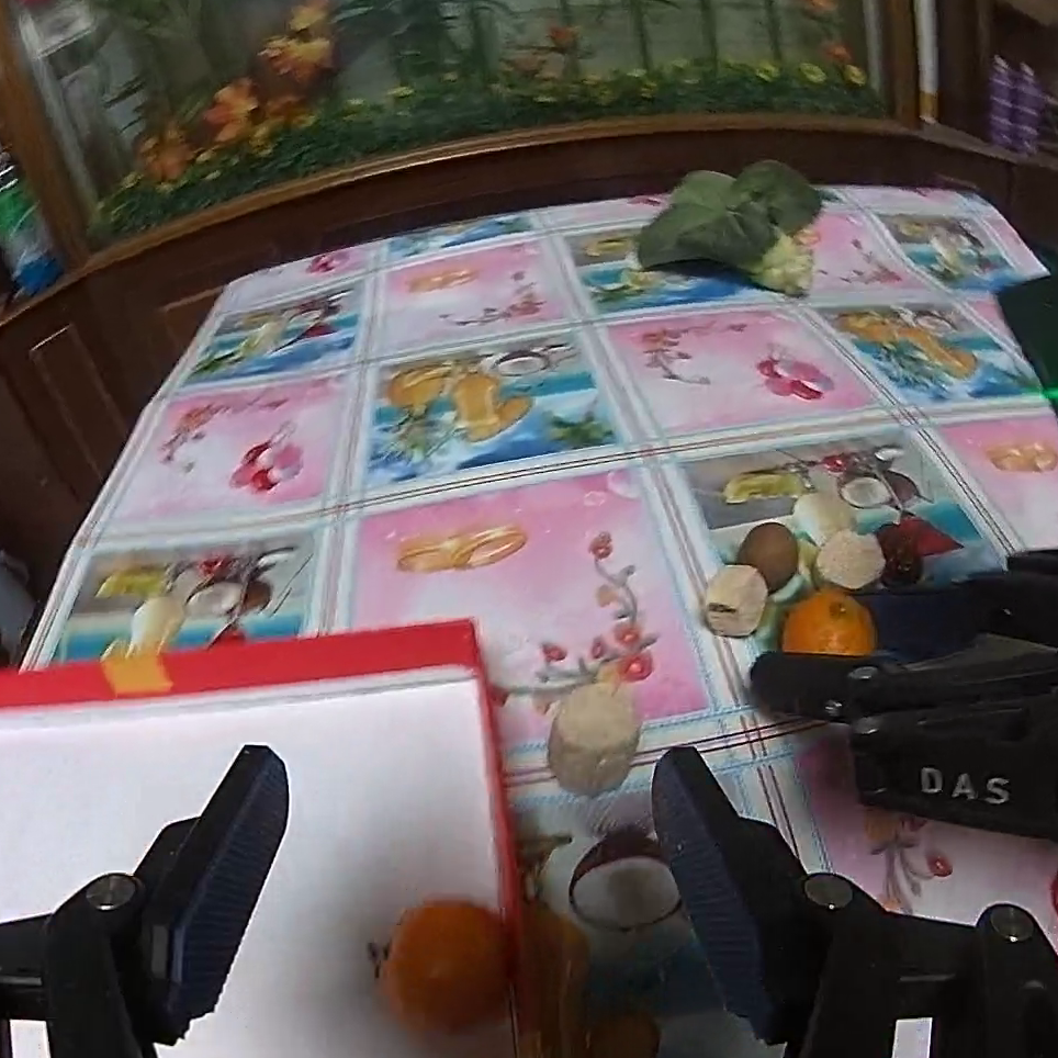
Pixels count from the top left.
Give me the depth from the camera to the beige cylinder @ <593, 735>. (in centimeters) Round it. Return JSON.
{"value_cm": 18}
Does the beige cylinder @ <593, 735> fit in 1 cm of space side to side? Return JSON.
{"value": false}
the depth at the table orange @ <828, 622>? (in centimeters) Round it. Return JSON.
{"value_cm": 19}
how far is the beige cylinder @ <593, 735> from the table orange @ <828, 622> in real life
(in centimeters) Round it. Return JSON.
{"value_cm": 8}
